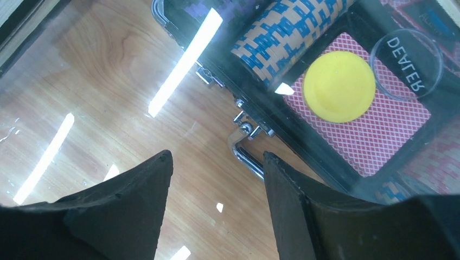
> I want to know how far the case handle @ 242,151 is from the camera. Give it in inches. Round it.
7 in
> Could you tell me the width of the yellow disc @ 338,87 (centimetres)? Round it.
5 cm
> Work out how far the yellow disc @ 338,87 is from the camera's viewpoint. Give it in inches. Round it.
6 in
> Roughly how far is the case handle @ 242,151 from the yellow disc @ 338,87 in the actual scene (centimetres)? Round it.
8 cm
